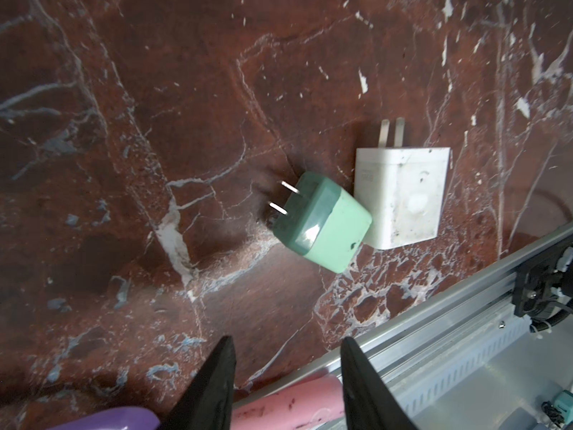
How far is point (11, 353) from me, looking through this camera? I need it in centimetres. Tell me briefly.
Measured from the camera, point (11, 353) is 11.0 centimetres away.
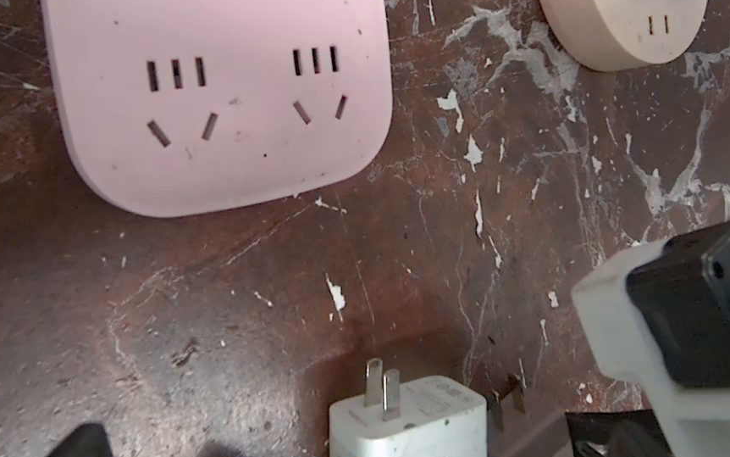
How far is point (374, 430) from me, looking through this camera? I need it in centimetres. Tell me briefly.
Measured from the camera, point (374, 430) is 20.2 centimetres away.
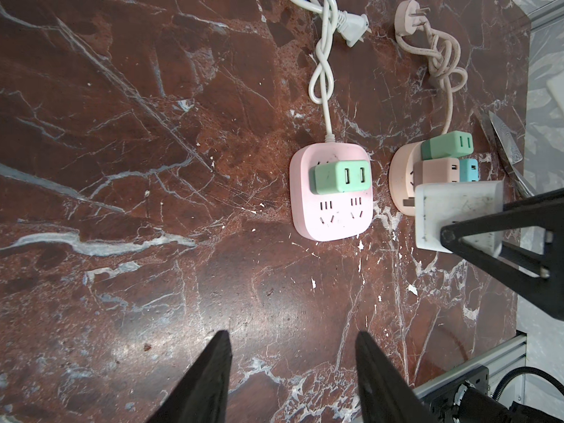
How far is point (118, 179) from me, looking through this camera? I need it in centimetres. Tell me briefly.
Measured from the camera, point (118, 179) is 19.8 centimetres away.
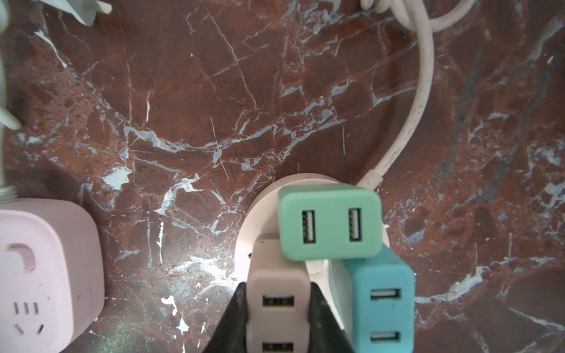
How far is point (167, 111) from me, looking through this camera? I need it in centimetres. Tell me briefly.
Measured from the camera, point (167, 111) is 14.3 centimetres away.
